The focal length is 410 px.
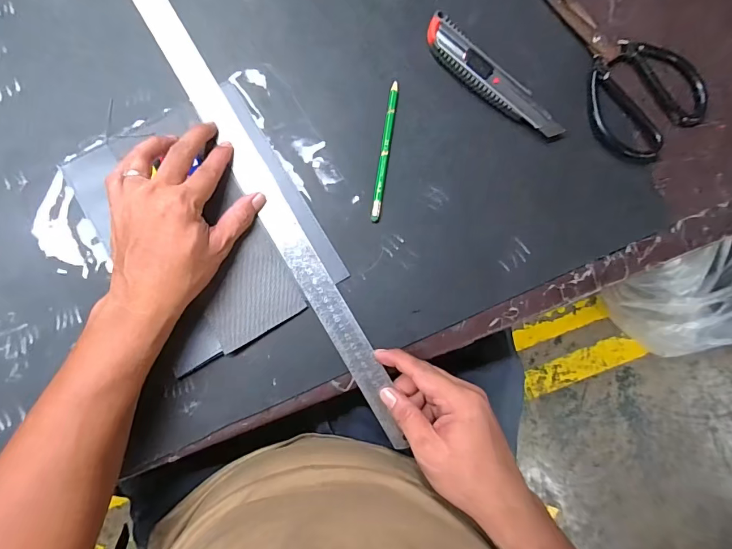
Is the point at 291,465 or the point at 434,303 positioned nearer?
the point at 291,465

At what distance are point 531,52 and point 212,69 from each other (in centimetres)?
31.8

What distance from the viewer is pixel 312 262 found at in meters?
0.375

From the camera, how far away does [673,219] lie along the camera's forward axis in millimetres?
427

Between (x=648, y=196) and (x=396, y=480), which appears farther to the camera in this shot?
(x=648, y=196)

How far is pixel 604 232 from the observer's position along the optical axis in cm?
41.7

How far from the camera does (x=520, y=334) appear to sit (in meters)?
1.228

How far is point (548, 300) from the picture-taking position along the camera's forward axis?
40.9cm

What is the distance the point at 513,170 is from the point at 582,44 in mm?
156

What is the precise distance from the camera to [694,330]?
3.595 ft

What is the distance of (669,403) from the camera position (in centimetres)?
125.0

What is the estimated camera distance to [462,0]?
1.365 feet

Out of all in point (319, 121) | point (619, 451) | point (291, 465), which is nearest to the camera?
point (291, 465)

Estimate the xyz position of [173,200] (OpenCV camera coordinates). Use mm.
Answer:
(-147, -56, 305)

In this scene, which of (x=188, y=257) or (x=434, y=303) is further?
(x=434, y=303)

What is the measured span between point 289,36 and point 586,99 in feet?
0.993

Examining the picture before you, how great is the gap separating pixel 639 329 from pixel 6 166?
1326mm

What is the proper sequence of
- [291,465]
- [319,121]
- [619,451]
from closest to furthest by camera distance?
1. [291,465]
2. [319,121]
3. [619,451]

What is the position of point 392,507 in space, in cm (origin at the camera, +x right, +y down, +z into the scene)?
(1.9, 17.2, 30.6)

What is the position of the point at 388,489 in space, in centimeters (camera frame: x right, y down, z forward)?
(1.7, 16.7, 32.2)

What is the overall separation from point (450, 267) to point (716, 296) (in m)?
1.058

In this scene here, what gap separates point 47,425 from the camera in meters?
0.274

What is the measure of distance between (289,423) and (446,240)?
0.837ft
